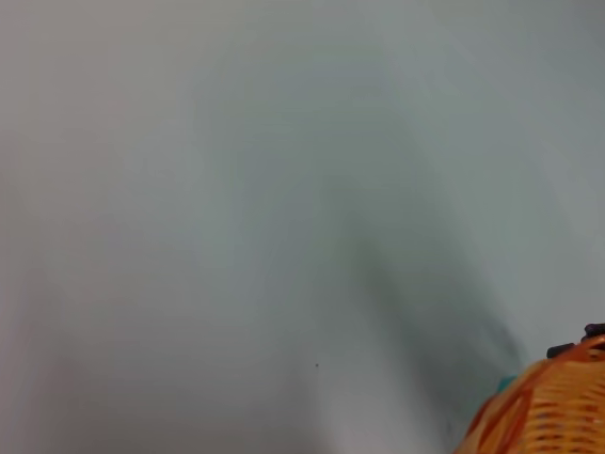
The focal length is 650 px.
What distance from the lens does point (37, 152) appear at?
34.5 cm

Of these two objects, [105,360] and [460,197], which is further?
[460,197]

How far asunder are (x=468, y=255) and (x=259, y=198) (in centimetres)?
13.6

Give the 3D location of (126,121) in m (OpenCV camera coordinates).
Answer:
(-0.097, -0.058, 0.364)

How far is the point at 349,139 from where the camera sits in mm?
403

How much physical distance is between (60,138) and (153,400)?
14.5 centimetres

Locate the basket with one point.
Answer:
(579,418)

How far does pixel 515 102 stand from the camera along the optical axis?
44.9 centimetres

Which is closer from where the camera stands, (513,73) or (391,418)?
(391,418)

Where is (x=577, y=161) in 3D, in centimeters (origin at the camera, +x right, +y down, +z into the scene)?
(18.9, -4.5, 45.0)

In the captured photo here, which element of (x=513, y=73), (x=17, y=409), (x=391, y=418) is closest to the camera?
(x=17, y=409)

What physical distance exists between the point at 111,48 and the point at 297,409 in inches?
8.88

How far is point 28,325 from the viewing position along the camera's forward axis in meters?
0.321

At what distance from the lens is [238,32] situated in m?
0.401

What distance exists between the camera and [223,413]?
33.6 centimetres

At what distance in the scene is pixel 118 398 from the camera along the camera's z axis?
324 mm

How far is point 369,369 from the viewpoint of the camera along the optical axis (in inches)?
14.39

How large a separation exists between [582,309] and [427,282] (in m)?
0.108
